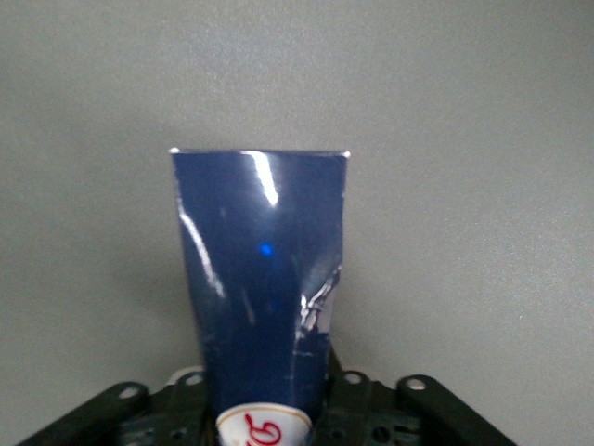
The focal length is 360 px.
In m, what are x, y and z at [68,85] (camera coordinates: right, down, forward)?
(-0.096, -0.059, 0.148)

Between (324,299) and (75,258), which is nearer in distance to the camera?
(324,299)

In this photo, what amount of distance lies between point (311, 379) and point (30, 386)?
152mm

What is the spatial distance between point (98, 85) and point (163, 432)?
5.30 inches

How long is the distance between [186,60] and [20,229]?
0.10 m

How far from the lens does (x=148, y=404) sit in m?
0.11

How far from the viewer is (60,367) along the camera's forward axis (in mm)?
168

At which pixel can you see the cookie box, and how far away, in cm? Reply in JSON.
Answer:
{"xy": [261, 280], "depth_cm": 9.1}

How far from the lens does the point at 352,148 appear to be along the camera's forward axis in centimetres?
15.6

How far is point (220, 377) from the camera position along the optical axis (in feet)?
0.31

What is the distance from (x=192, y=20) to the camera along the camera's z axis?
5.72 inches

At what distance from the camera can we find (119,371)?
0.553ft

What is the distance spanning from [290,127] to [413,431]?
118mm

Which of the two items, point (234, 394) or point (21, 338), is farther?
point (21, 338)

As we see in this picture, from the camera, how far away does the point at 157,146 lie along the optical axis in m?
0.15

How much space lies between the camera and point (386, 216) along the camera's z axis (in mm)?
161

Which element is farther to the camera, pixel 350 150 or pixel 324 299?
pixel 350 150

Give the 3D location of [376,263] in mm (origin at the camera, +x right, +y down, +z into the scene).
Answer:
(35, 16, 165)
